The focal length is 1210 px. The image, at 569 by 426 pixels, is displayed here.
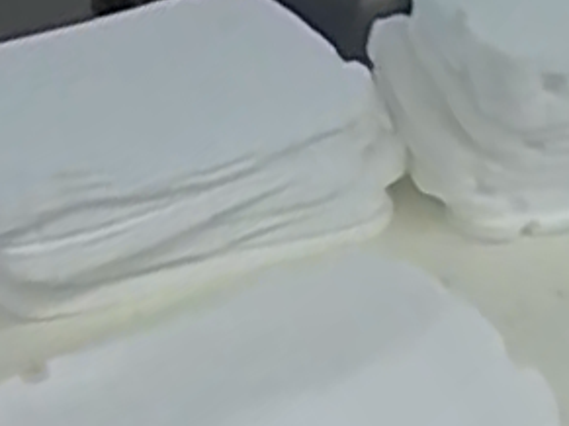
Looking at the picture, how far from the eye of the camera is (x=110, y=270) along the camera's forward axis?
19.81 inches

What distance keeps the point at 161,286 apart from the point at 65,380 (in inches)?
3.24

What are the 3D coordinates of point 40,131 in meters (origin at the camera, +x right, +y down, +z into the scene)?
(-0.119, -0.039, 0.593)

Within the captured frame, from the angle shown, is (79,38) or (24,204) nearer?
(24,204)

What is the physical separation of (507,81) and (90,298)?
0.197m

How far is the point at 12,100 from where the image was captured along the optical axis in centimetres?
56.5

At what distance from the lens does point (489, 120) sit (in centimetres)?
52.3

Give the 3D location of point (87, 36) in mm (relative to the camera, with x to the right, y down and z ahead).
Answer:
(-91, -81, 560)

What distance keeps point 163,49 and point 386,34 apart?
11.1 cm

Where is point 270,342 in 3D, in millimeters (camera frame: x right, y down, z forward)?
(-5, 50, 467)

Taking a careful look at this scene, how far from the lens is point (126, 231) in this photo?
0.492 metres

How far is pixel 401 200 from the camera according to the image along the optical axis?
0.565 meters

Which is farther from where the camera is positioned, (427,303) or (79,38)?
(79,38)

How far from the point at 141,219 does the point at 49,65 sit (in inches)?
4.03

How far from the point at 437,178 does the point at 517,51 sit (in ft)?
0.292

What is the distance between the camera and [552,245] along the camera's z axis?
1.826 ft

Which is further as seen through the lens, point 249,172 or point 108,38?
point 108,38

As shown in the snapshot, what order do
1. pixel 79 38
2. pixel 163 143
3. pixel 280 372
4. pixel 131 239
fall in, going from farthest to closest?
pixel 163 143 → pixel 79 38 → pixel 131 239 → pixel 280 372

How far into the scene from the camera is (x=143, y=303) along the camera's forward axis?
20.90 inches

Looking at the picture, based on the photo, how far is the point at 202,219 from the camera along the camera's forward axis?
1.676 ft

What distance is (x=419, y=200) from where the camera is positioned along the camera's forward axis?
22.43 inches

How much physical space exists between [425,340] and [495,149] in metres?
0.106

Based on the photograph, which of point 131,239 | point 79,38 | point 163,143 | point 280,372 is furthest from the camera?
point 163,143
